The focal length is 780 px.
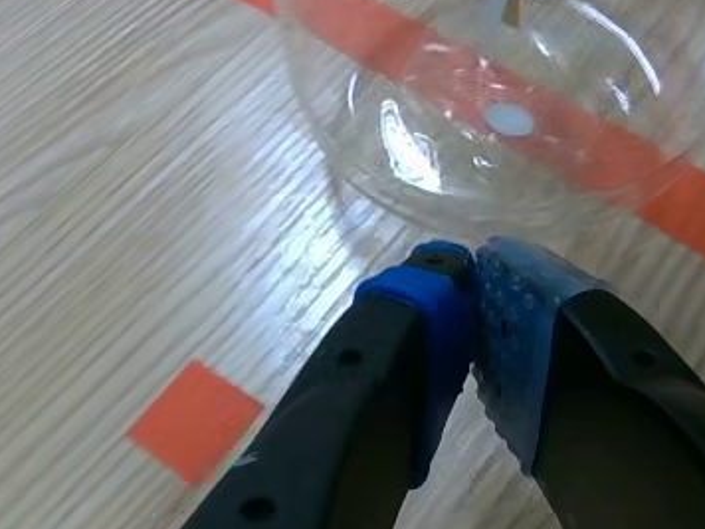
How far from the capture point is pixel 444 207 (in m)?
0.172

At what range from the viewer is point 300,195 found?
0.597ft

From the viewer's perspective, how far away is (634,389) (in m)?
0.101

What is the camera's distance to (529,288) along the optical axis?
131mm

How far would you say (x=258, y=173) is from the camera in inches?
7.36

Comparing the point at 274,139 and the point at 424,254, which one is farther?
the point at 274,139

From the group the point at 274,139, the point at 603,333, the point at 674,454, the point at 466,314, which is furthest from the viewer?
the point at 274,139

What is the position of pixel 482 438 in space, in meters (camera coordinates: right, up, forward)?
(0.025, -0.033, 0.146)

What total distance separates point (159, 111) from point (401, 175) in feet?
0.222

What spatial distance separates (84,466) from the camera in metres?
0.157

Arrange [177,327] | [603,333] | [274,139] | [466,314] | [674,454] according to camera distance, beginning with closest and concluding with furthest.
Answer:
[674,454]
[603,333]
[466,314]
[177,327]
[274,139]

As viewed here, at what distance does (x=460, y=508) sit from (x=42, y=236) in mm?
115

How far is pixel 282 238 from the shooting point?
17.7 cm

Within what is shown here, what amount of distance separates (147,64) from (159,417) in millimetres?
101

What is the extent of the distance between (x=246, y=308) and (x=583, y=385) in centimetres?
7.9

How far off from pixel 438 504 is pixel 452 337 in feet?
0.100

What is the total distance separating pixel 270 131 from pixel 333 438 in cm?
11.2

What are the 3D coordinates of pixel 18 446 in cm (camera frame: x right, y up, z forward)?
(-6.6, -3.6, 16.1)

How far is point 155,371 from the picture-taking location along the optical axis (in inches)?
6.49

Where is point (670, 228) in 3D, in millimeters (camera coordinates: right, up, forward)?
(68, 8, 162)

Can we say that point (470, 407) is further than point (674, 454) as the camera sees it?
Yes

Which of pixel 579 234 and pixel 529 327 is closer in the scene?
pixel 529 327

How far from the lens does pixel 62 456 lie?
15.9 centimetres
